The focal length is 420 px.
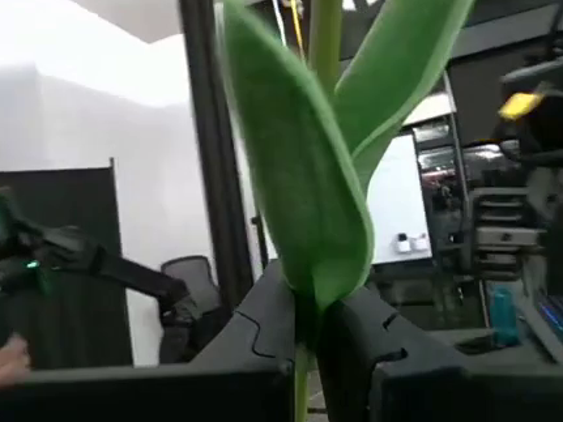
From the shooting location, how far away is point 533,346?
3.382 feet

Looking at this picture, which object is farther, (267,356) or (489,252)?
(489,252)

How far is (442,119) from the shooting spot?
11.139ft

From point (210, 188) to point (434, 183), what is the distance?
3.219 metres

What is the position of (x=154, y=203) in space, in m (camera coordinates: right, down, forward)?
(-1.014, -0.063, 3.361)

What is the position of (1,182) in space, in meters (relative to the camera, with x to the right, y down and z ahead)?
(-1.620, -0.166, 2.395)

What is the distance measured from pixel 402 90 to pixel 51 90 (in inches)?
129.23

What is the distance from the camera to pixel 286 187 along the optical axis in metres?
0.077

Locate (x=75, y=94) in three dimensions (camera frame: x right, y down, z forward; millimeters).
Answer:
(-1471, -828, 2959)

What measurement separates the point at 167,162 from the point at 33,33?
1.288 m

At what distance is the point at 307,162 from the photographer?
0.074m

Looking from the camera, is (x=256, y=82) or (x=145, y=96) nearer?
(x=256, y=82)

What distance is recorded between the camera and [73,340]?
2.255 metres

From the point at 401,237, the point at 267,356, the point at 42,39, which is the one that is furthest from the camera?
the point at 401,237

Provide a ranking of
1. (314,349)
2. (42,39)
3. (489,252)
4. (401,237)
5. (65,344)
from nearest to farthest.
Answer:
1. (314,349)
2. (489,252)
3. (65,344)
4. (42,39)
5. (401,237)

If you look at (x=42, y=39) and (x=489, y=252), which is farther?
(x=42, y=39)

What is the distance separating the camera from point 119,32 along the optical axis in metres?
3.310

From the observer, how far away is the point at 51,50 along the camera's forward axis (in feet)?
9.434

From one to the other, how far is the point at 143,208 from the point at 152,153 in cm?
45.2

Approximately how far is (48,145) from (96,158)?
1.099 feet

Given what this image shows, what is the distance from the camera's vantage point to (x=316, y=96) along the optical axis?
0.069 m

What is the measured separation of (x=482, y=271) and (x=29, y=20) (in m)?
3.390

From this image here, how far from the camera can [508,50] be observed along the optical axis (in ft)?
10.399
